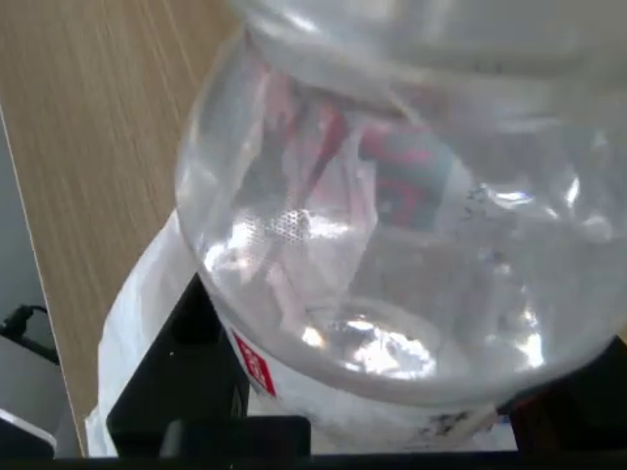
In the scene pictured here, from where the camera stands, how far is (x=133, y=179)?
30.4 cm

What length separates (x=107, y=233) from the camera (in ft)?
0.952

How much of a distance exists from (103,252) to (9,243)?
77.6cm

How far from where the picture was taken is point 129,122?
31.8 centimetres

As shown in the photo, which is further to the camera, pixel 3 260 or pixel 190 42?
pixel 3 260

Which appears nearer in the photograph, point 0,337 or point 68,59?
point 68,59

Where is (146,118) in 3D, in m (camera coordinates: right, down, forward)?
(-0.125, -0.088, 0.321)

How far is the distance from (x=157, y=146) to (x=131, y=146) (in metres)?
0.018

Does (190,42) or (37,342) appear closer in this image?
(190,42)

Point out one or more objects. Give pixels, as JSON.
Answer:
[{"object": "bag", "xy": [139, 353]}, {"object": "clear bottle", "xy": [433, 235]}]

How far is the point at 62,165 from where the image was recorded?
300mm

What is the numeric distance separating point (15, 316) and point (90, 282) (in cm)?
73.5

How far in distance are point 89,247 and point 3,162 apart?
0.851 meters

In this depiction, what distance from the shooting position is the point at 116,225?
0.292 meters

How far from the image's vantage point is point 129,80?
328 millimetres

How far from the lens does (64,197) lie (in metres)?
0.294

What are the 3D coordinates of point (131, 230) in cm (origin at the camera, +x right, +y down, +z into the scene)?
(-12.4, -0.3, 29.3)

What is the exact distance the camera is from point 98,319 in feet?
0.892
